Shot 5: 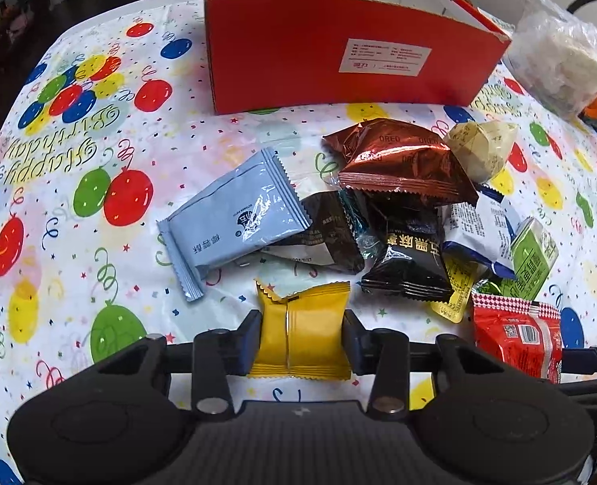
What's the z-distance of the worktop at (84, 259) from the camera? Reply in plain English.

Its depth is about 16.9 cm.

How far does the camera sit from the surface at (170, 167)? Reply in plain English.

It's roughly 20.4 cm from the lens.

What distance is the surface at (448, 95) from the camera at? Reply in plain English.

Roughly 26.2 cm from the viewpoint.

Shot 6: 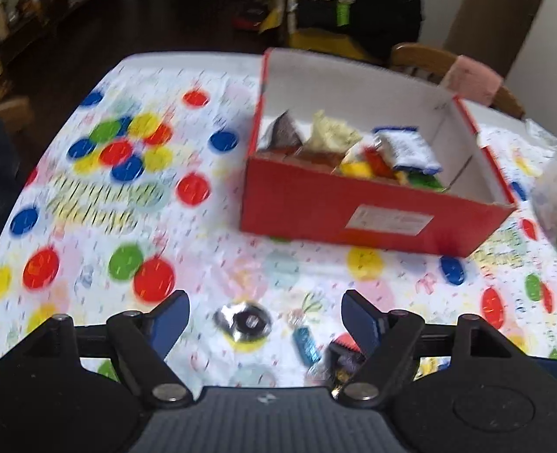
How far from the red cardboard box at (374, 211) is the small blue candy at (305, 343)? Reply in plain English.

Around 13.2 cm.

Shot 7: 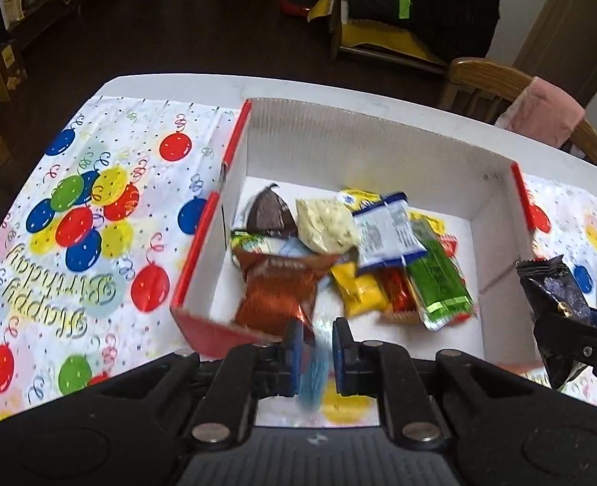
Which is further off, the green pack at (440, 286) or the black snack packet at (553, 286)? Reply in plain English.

I'd go with the green pack.

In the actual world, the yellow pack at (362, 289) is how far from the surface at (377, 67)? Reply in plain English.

Roughly 189.9 cm in a straight line.

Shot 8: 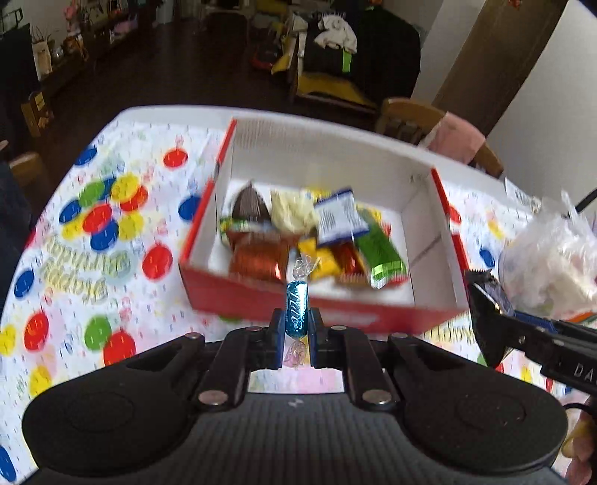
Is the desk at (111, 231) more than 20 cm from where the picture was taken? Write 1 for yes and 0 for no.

1

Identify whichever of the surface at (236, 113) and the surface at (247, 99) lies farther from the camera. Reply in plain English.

The surface at (247, 99), I'd say.

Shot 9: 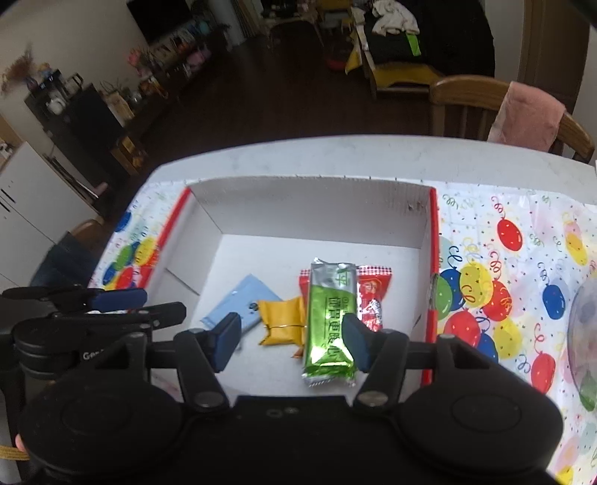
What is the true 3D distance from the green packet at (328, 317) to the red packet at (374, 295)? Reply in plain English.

Roughly 5.6 cm.

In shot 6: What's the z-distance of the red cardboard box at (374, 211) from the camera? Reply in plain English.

Looks like 28.8 cm.

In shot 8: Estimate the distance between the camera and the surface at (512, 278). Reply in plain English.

Around 38.6 cm.

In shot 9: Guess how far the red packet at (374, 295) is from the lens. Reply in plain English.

The red packet at (374, 295) sits about 27.0 cm away.

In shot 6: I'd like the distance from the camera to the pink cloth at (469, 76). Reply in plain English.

The camera is 74.5 cm from the pink cloth at (469, 76).

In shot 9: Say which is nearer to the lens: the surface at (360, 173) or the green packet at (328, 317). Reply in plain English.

The green packet at (328, 317).

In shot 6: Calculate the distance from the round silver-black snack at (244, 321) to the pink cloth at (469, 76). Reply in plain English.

I'd say 90.2 cm.

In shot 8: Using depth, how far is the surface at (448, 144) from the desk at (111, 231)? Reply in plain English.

Looks like 88.3 cm.

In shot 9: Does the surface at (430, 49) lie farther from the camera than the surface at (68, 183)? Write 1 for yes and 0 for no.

0

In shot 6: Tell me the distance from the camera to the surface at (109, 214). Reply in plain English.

Estimated at 32.0 cm.

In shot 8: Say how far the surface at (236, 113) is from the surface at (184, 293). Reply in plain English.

Best guess: 37.0 cm.

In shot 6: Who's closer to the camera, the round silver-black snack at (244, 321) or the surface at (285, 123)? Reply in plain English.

The round silver-black snack at (244, 321) is nearer the lens.

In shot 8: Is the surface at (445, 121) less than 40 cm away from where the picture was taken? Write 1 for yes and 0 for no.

0

